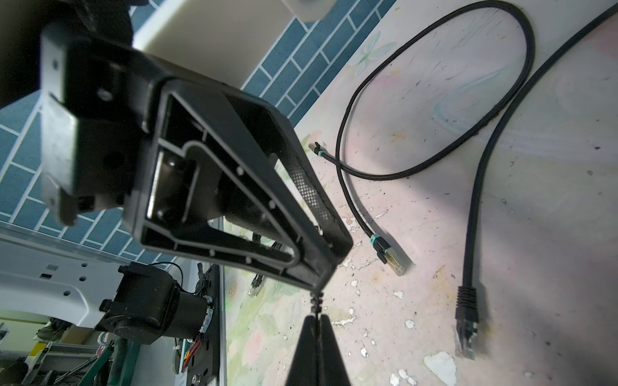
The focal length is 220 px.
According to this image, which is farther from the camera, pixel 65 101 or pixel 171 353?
pixel 171 353

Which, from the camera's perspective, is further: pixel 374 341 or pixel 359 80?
pixel 359 80

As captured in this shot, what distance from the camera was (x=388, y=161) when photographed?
276mm

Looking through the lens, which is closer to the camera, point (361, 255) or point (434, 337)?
point (434, 337)

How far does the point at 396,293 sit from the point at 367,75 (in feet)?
1.20

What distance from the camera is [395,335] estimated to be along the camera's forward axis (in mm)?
184

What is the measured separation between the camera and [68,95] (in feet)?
0.20

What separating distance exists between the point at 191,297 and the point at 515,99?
0.48 meters

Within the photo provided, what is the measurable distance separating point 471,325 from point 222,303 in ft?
1.22

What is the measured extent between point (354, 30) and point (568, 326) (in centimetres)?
60.5

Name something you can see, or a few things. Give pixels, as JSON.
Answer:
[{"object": "plug", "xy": [315, 299]}]

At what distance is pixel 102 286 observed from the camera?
0.26 meters

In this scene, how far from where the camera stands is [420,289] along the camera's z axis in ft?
0.61

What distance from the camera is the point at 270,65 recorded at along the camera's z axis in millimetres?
499

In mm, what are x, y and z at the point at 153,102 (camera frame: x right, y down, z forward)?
(-51, -30, 69)

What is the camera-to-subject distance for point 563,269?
0.14 metres

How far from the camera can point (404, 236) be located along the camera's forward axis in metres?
0.22

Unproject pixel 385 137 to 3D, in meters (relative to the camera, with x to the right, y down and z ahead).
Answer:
(0.098, -0.082, 0.298)
